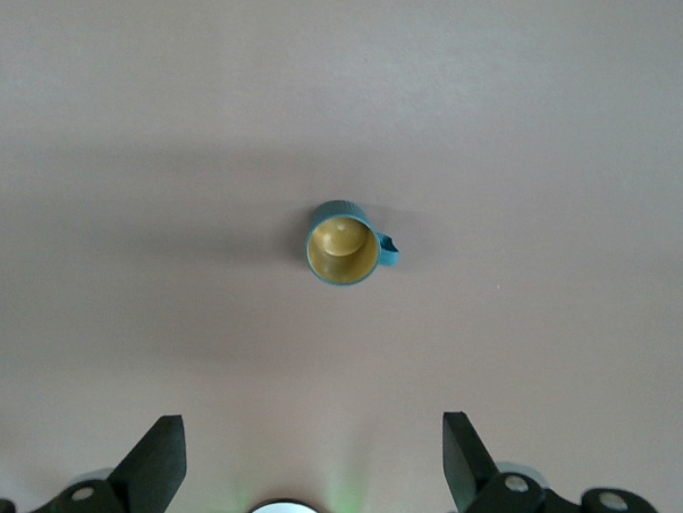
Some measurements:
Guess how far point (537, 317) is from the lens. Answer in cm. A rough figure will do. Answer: 61 cm
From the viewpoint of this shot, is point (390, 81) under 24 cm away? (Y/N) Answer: N
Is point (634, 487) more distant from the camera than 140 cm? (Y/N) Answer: N
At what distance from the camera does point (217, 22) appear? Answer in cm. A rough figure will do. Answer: 49 cm
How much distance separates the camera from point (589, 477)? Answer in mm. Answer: 703 mm
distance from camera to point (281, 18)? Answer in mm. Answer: 486 mm
